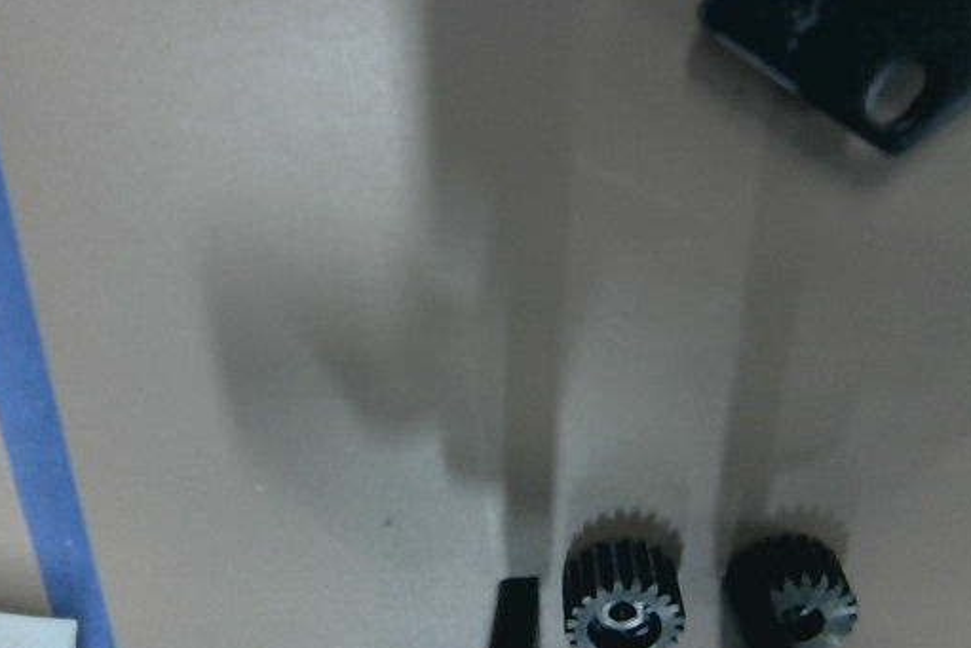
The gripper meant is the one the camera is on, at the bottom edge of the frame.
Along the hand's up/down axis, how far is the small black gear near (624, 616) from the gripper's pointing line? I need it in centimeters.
up: 0.3 centimeters
